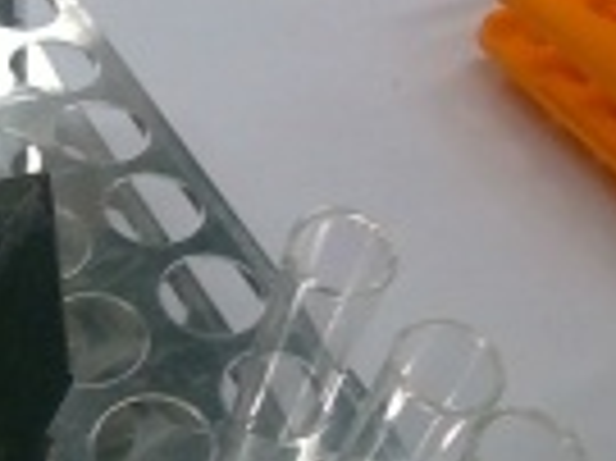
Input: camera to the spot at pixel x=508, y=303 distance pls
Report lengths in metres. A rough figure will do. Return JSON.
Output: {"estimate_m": 0.29}
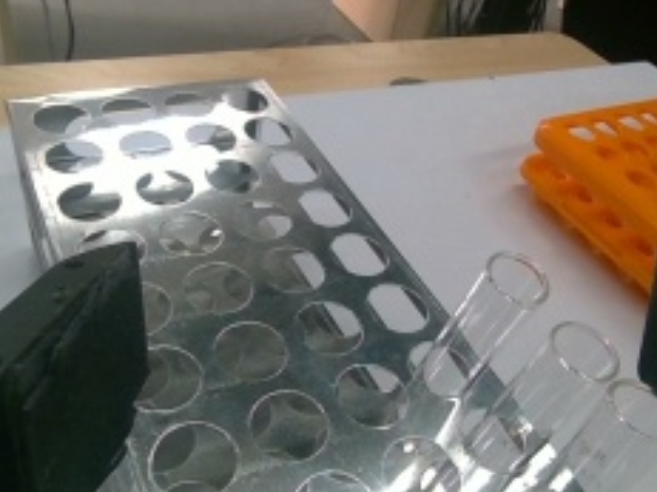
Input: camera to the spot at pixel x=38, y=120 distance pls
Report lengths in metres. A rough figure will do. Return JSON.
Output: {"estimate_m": 0.22}
